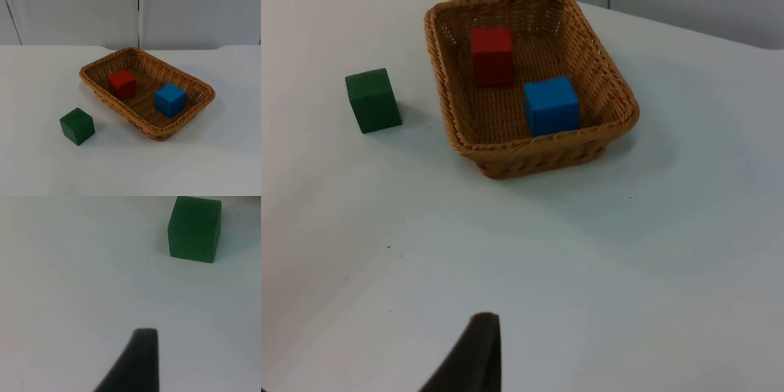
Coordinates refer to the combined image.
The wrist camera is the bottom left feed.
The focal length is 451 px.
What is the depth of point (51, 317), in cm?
45.6
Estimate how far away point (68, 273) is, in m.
0.491
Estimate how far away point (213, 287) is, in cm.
46.7
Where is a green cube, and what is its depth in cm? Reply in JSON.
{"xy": [194, 228], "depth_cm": 45.6}
